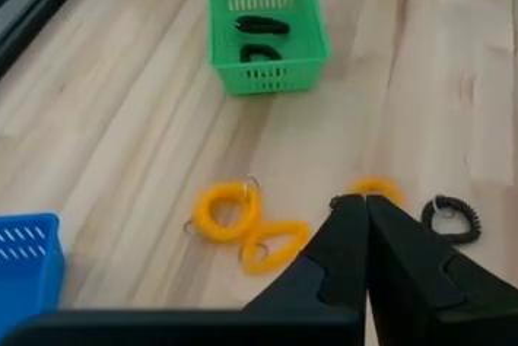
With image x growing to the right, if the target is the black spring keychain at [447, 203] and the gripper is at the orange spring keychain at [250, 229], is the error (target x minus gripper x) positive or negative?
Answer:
positive
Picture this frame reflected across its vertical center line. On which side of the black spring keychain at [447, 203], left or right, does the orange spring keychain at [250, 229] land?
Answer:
right
